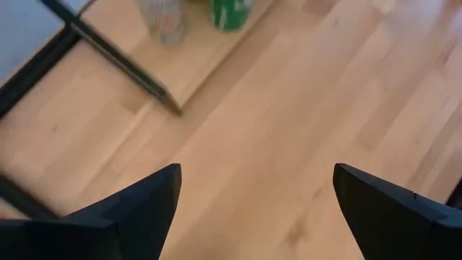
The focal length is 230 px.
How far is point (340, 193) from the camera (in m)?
0.099
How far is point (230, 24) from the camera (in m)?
0.338
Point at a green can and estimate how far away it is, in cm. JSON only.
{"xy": [229, 11], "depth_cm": 30.3}
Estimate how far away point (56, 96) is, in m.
0.366
